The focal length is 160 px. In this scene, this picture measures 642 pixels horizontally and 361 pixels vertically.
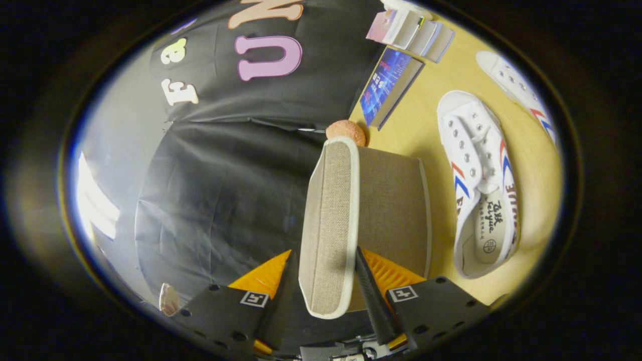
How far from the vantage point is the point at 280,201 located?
72.2 centimetres

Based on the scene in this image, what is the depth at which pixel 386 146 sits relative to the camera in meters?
0.390

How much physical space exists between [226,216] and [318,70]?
87.4 cm

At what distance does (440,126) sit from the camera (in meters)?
0.156

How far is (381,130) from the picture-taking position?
1.364ft

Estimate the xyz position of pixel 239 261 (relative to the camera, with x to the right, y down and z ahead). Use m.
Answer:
(-0.399, 0.397, 0.614)

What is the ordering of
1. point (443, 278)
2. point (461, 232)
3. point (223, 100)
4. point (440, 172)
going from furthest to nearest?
1. point (223, 100)
2. point (440, 172)
3. point (461, 232)
4. point (443, 278)

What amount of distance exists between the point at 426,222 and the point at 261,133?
88.9 cm

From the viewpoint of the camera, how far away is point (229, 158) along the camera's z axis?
766 millimetres

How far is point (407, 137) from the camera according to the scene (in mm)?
304

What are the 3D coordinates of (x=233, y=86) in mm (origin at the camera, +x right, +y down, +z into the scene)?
(-472, -592, 588)

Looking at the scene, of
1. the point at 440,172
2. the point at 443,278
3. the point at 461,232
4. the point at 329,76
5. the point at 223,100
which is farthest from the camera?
the point at 223,100

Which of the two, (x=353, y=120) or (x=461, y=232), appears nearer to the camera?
(x=461, y=232)

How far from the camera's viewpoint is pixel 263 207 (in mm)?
708

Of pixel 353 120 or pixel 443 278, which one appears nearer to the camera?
pixel 443 278

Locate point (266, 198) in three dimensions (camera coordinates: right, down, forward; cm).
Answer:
(-27.1, 6.0, 72.2)

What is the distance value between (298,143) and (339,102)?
32.7 cm

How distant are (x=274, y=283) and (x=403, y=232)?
161 mm

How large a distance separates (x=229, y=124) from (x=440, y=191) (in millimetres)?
1075

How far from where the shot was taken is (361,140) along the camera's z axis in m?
0.479

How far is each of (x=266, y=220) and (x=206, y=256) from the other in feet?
1.377

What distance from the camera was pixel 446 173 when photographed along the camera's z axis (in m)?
0.199
